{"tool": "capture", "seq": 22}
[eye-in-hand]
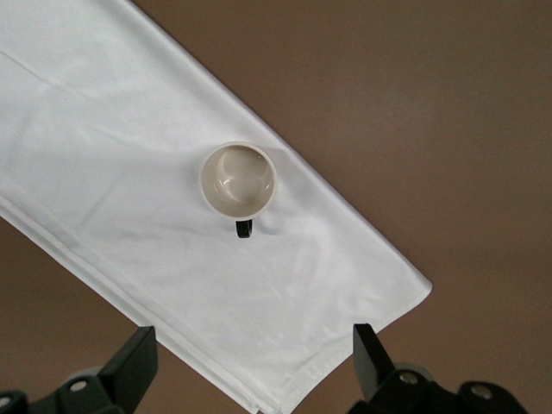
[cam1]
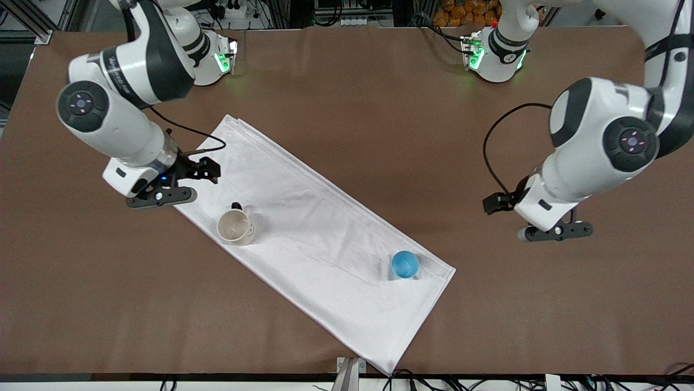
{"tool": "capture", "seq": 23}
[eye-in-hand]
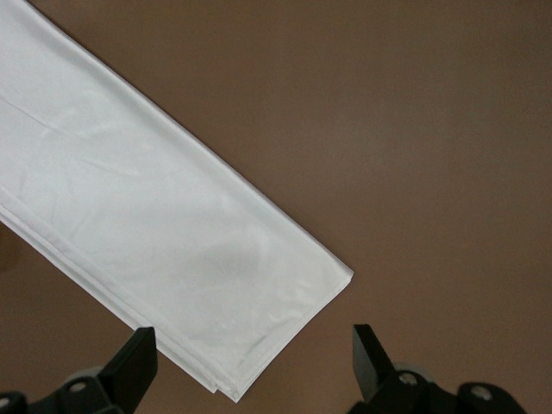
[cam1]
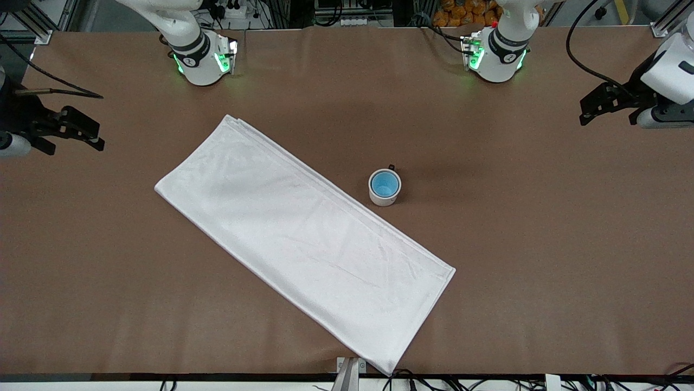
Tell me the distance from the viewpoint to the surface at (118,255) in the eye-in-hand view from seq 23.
647 mm

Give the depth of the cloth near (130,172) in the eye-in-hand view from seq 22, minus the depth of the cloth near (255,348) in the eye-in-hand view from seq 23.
-176 mm

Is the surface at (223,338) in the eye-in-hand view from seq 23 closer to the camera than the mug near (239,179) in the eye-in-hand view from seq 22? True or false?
false

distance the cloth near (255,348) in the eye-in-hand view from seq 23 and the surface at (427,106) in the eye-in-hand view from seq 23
557 mm

